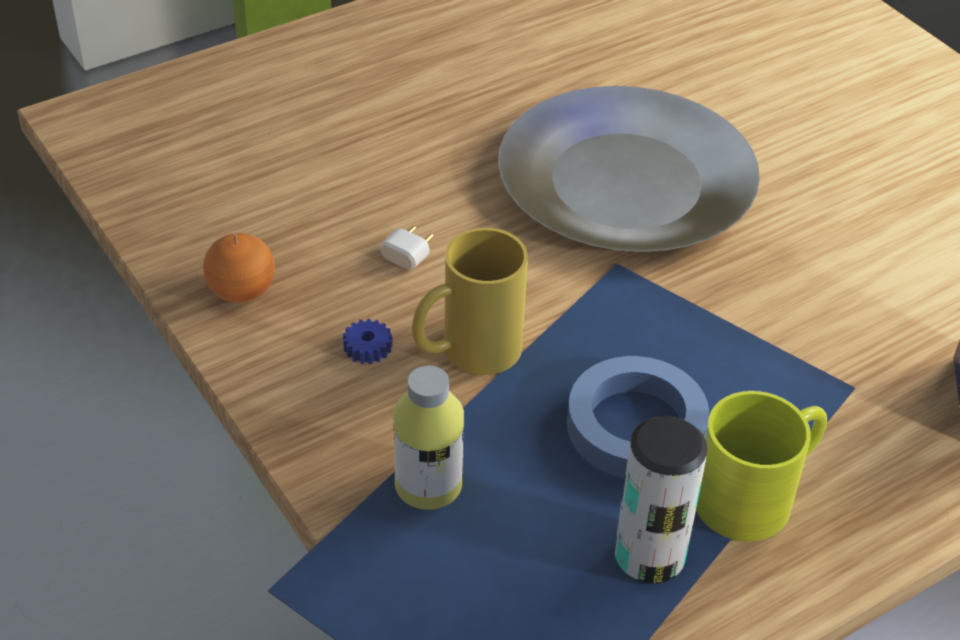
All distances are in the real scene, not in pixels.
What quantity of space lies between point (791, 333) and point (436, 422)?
372 mm

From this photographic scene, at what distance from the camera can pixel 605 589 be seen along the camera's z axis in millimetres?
1109

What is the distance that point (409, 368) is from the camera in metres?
1.26

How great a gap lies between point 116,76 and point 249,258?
1.59 meters

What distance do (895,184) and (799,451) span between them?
0.43 meters

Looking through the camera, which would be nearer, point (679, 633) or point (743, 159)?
point (679, 633)

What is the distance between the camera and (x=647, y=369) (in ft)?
4.05

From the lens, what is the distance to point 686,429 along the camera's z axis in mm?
1043

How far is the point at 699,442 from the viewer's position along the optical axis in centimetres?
103.5

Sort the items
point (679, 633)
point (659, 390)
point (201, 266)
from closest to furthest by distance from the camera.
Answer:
point (679, 633), point (659, 390), point (201, 266)

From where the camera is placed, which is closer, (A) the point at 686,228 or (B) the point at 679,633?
(B) the point at 679,633

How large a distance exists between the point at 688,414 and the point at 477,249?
219 millimetres

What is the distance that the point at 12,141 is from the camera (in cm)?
260.6

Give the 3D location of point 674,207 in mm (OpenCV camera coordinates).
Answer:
(183, -106, 1413)

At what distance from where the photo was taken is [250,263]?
1.28 metres

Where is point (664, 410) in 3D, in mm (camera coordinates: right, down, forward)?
(152, 74, 1235)

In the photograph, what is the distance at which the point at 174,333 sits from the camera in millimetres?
1286
